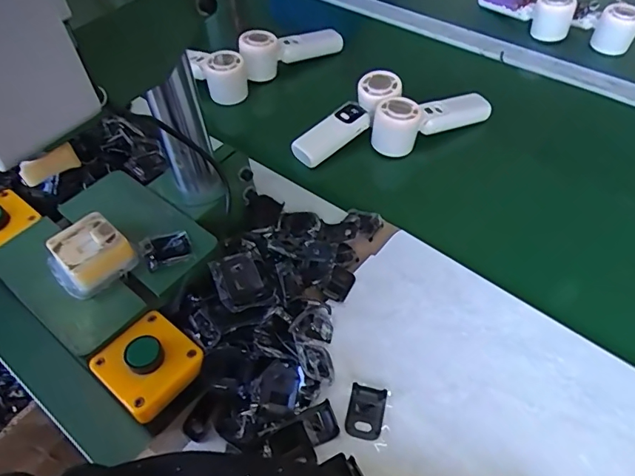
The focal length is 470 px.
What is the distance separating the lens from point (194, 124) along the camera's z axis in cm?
44.6

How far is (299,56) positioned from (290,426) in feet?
1.847

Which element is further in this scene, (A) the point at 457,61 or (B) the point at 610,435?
(A) the point at 457,61

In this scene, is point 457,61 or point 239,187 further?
point 457,61

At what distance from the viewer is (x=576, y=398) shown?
1.265 feet

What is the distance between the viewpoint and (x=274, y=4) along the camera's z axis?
1.026 metres

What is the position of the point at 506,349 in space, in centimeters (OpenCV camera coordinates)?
(16.7, 9.9, 41.3)

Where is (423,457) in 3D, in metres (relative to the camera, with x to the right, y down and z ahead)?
(0.084, 0.174, 0.372)

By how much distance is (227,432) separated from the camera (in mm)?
371

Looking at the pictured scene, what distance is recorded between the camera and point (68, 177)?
52.3cm

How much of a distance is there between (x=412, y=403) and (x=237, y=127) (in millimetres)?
496

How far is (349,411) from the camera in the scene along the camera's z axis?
1.265 ft

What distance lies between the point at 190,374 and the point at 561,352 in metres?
0.315

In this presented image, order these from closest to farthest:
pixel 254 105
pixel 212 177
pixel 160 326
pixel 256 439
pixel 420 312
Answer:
pixel 256 439 < pixel 160 326 < pixel 420 312 < pixel 212 177 < pixel 254 105

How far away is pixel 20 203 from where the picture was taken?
0.484 metres

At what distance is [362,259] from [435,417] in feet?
0.557

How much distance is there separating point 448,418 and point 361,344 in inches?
3.70

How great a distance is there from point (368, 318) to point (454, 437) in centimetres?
12.3

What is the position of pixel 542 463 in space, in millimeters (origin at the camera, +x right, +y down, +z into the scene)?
(173, 174, 361)

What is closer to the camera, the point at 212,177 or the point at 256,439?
the point at 256,439

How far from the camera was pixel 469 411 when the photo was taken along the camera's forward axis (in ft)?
1.275

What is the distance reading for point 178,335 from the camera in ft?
1.286

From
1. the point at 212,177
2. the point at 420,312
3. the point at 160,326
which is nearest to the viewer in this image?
the point at 160,326
